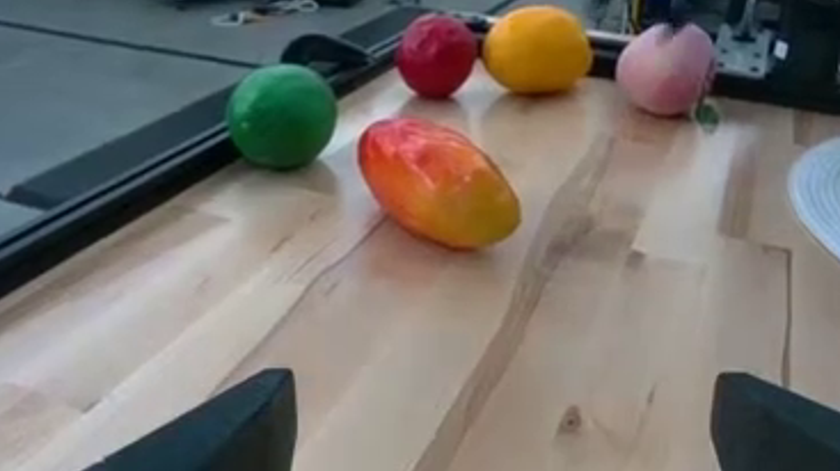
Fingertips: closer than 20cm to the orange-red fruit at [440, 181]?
no
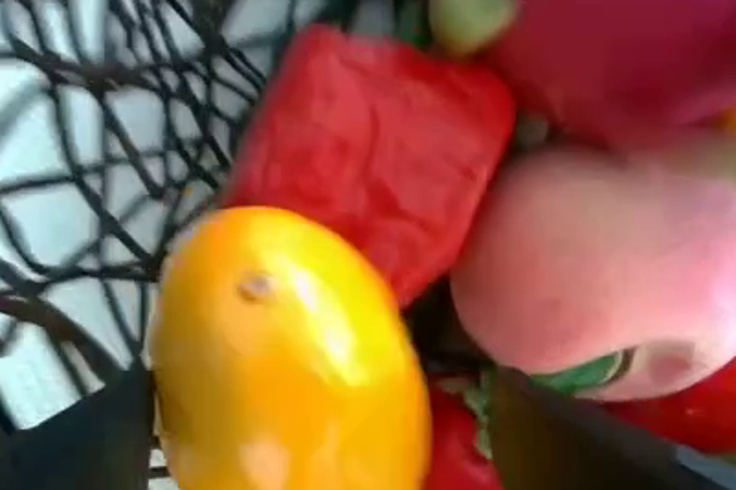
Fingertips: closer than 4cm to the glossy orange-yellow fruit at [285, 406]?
yes
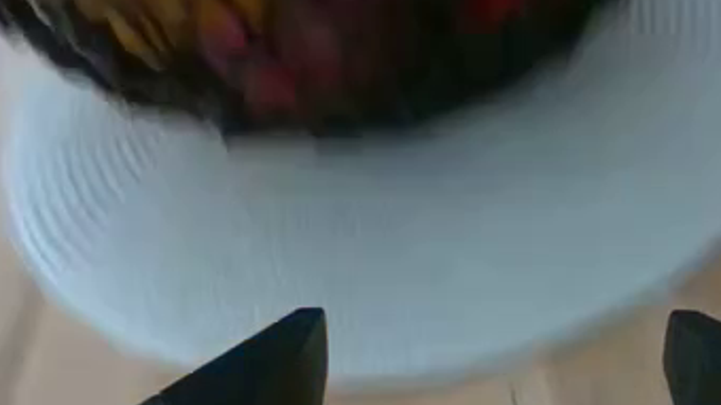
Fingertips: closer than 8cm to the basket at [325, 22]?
no
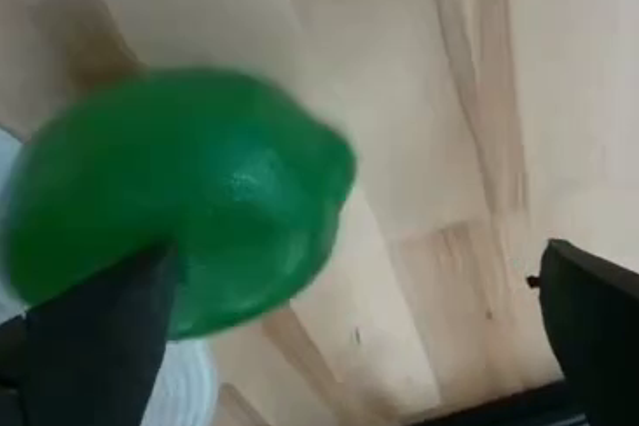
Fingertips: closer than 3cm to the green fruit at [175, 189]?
no
